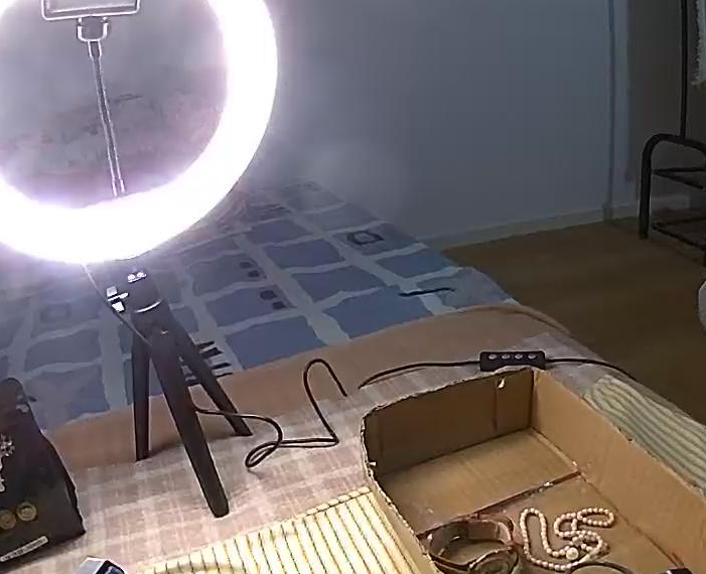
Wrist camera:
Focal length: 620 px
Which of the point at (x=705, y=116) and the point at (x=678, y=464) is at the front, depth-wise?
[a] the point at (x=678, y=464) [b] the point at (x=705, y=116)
[a]
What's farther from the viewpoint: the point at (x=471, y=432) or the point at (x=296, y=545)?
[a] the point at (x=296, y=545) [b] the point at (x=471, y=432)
[b]
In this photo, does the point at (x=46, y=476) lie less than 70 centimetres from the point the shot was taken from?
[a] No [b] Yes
[b]
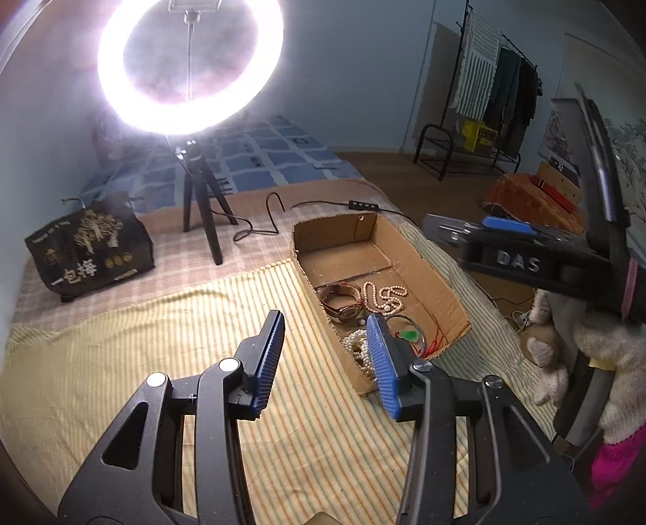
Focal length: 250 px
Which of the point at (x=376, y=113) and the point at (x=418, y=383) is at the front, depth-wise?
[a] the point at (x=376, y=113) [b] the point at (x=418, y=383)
[b]
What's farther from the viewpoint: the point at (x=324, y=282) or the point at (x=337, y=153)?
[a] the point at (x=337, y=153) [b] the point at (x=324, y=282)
[a]
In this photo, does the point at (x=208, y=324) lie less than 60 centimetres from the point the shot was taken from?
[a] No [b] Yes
[b]
